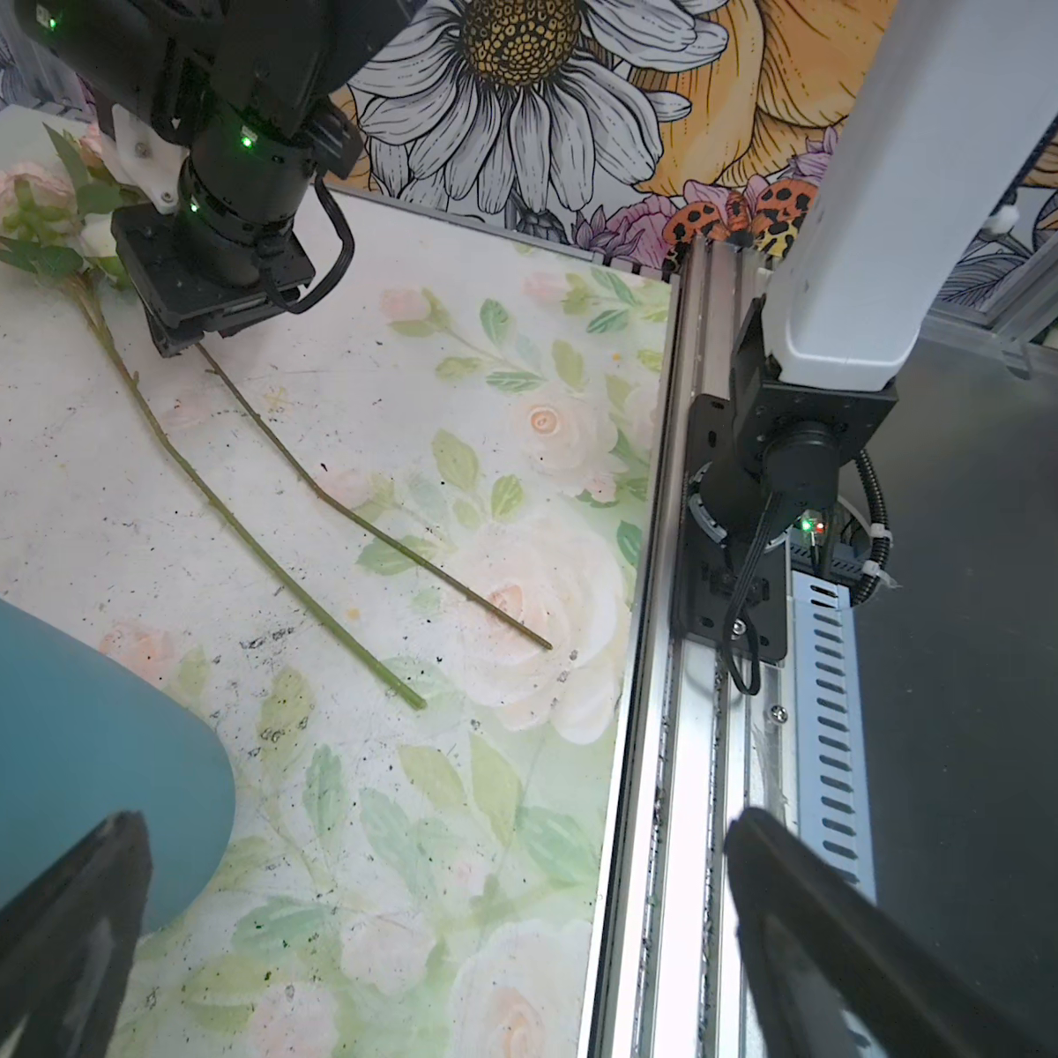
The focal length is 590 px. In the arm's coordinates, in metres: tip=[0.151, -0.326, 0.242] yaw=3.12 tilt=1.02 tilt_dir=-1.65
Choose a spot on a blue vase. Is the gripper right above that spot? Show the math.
Blue vase: pixel (27, 732)
Spot straight below the gripper: (404, 885)
Error right in the image ≈ -0.098 m
Error up in the image ≈ 0.027 m
Image right, in the arm's axes = (cos(yaw), sin(yaw)) = (cos(3.12), sin(3.12)) = (-1.000, 0.022)
Image up, in the arm's axes = (-sin(yaw), cos(yaw)) = (-0.022, -1.000)
Move = error right × image right + error up × image up = -0.098 × (-1.000, 0.022) + 0.027 × (-0.022, -1.000) = (0.097, -0.029) m
Goal = tip + move = (0.151, -0.326) + (0.097, -0.029) = (0.248, -0.355) m
Length of the move = √(0.097² + (-0.029)²) = 0.101 m
Lined up (within 0.02 m)? 0.101 ≥ 0.02, so no
